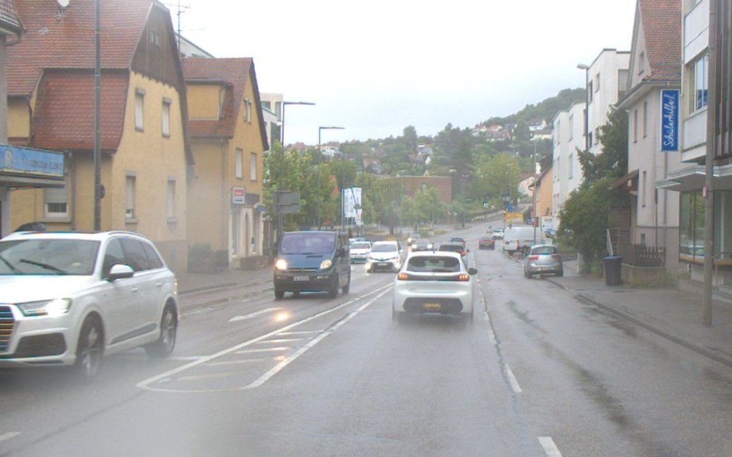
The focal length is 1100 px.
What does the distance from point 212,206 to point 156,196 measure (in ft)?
41.6

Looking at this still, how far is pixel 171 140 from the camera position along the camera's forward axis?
4426cm

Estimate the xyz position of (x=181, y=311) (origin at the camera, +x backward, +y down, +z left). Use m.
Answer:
(-16.34, 1.16, 2.72)

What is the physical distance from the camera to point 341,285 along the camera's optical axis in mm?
33101

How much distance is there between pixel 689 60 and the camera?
3643 cm

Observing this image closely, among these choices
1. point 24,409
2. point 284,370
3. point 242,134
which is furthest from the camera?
point 242,134

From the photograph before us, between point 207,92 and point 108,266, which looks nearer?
point 108,266

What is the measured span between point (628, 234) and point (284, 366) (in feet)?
127

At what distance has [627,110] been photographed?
171 ft

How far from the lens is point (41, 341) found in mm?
12396

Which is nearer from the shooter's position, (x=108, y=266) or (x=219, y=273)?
(x=108, y=266)

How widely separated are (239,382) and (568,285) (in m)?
32.4

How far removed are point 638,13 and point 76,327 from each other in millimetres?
40499

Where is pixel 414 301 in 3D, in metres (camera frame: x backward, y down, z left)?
(-21.72, 1.39, -0.96)

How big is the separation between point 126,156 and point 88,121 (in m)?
1.75

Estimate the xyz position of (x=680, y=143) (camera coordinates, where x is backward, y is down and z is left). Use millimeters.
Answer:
(-36852, -2769, -10701)

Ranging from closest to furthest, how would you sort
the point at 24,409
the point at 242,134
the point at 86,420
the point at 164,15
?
the point at 86,420, the point at 24,409, the point at 164,15, the point at 242,134

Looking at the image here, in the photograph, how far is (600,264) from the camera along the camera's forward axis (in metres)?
51.0

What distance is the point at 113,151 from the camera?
37.7m

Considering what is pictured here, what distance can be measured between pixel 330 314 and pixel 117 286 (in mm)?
12582

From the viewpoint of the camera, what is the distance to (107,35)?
40348mm

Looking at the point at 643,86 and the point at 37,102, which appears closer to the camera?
the point at 37,102

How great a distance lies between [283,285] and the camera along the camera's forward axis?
32747 millimetres
